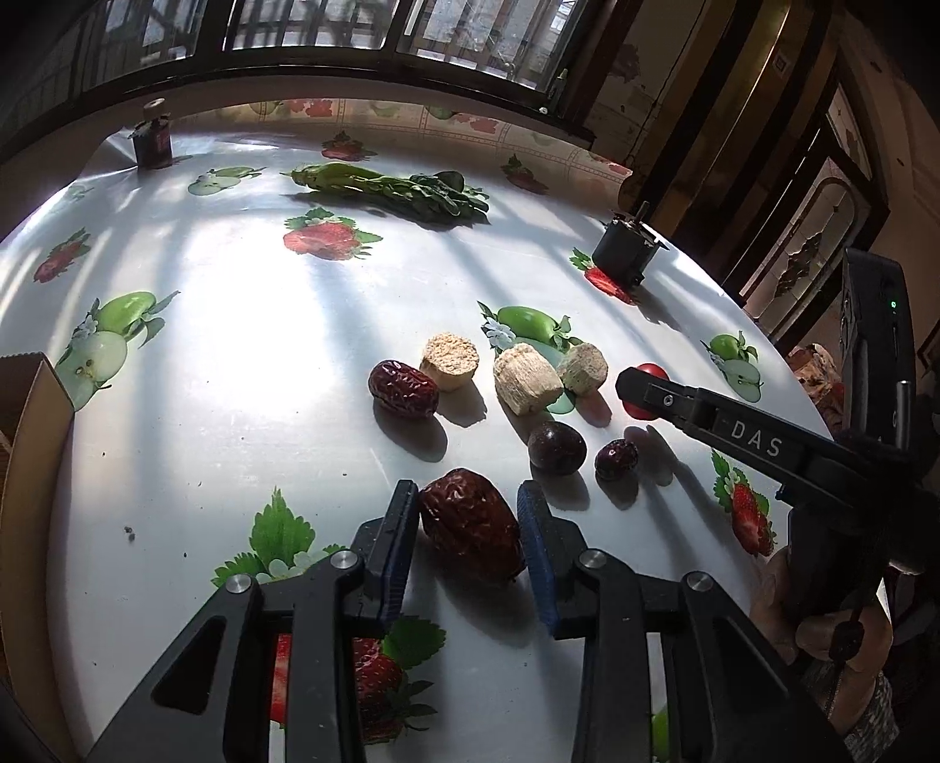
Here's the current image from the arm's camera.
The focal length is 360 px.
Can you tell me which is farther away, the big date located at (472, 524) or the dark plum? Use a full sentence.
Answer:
Seen from the camera, of the big date located at (472, 524) and the dark plum the further one is the dark plum.
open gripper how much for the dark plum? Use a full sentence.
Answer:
For the dark plum, the width is 0.028 m.
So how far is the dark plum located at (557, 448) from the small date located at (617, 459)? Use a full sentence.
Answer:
The 3D distance between the dark plum and the small date located at (617, 459) comes to 0.036 m.
